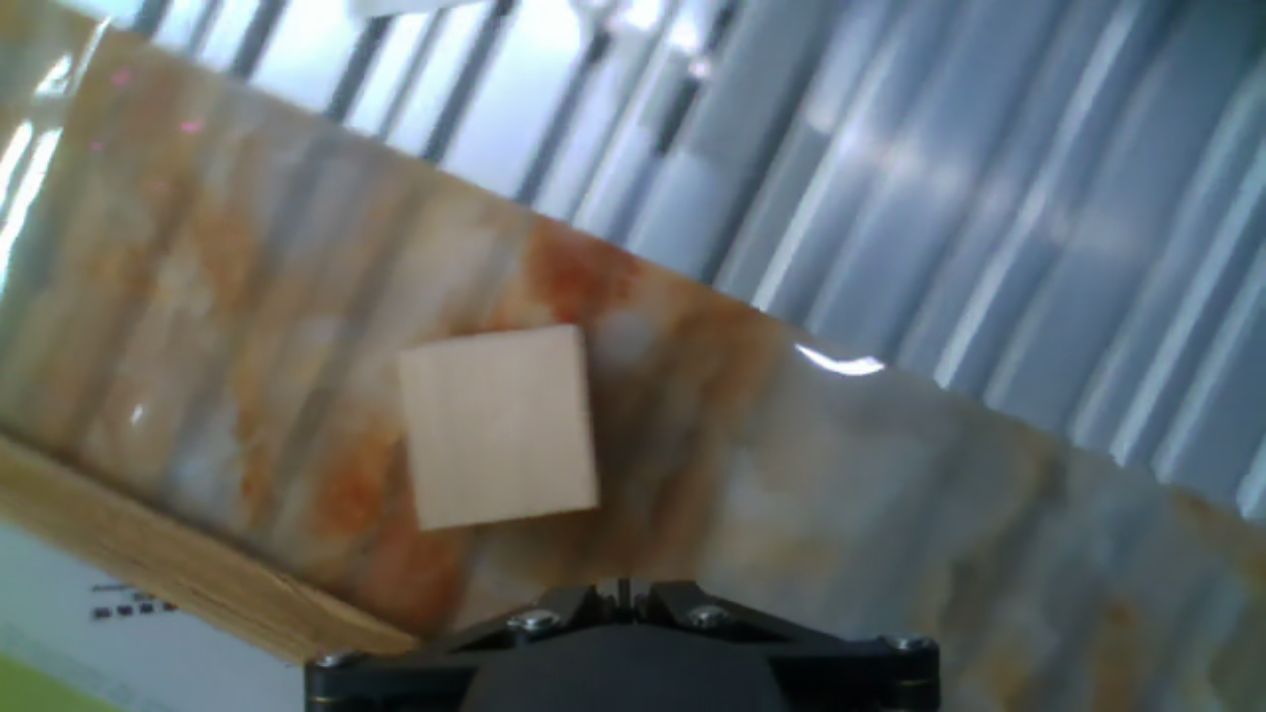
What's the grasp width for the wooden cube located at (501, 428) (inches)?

2.4

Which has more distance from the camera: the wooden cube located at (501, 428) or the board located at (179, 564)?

board

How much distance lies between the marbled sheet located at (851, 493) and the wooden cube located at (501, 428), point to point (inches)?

5.9

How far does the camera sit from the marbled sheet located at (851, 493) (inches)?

14.1

